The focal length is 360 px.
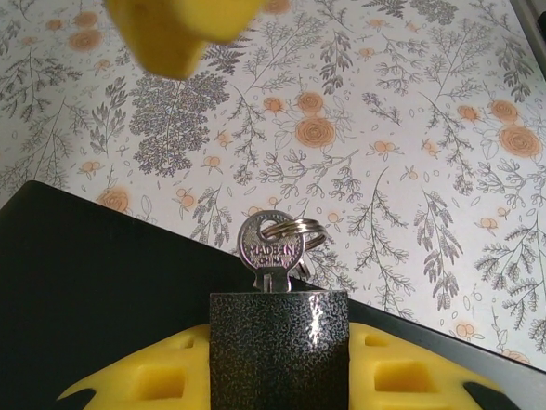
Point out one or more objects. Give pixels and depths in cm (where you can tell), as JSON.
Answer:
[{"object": "padlock", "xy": [279, 356], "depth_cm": 7.5}, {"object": "key ring", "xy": [305, 232]}]

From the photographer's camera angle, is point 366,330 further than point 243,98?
No

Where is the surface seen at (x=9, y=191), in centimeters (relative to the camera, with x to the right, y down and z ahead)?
(-24.4, -1.2, 33.1)

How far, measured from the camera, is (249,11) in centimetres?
7.8

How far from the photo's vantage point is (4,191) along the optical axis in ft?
1.08

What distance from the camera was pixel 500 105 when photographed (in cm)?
38.0

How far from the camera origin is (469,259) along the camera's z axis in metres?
0.29

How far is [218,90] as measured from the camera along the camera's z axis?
1.288 feet

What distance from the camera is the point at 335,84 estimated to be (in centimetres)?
39.6

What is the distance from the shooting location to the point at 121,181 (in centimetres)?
33.5

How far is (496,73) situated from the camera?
1.325ft

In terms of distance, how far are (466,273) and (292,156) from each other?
18.1 cm

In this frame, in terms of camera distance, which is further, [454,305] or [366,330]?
[454,305]

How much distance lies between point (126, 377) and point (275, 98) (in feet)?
1.16

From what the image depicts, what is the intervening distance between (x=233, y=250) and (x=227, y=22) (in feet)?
0.78

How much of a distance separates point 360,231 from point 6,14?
517mm

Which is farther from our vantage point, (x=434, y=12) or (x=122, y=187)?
(x=434, y=12)

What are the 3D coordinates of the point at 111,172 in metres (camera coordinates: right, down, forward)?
(-0.152, -0.031, 0.340)
